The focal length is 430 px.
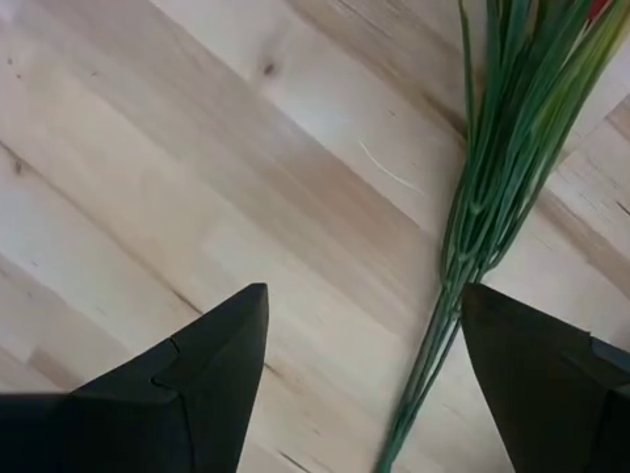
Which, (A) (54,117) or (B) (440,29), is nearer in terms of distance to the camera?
(B) (440,29)

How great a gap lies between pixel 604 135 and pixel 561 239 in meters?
0.042

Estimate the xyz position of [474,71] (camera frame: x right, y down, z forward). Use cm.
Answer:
(5.9, -6.1, 15.3)

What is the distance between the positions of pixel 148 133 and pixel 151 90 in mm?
17

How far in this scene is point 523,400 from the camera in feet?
0.254

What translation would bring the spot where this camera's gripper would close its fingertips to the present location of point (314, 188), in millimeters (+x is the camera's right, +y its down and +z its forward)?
(-16, -37, 65)

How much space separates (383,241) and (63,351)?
16.4 cm

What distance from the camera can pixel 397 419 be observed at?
19.5 cm

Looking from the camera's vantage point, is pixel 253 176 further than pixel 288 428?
No

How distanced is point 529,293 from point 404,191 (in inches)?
2.65

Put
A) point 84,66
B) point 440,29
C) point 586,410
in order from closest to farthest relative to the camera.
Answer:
point 586,410 < point 440,29 < point 84,66

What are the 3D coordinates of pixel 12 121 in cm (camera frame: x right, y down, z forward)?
(-12.8, -4.9, 18.5)

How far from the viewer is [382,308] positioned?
7.18 inches

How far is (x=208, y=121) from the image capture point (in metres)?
0.173

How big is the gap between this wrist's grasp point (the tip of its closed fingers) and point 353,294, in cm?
7.4

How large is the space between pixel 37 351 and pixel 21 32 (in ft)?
0.476

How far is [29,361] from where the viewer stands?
0.710ft

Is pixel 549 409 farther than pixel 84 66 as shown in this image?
No

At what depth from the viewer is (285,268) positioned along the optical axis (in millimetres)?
184

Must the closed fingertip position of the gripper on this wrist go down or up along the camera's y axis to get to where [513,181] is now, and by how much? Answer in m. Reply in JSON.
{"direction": "up", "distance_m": 0.037}

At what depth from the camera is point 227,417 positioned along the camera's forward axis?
0.076 metres

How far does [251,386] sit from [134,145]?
0.129m

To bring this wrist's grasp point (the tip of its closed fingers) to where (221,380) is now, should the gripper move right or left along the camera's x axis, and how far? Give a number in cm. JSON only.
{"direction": "left", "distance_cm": 3.1}

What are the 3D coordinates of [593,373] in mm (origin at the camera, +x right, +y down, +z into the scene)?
(41, 20, 61)

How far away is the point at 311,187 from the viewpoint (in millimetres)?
174

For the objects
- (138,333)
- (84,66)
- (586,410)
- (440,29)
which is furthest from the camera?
(138,333)

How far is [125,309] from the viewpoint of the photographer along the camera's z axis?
0.658 feet
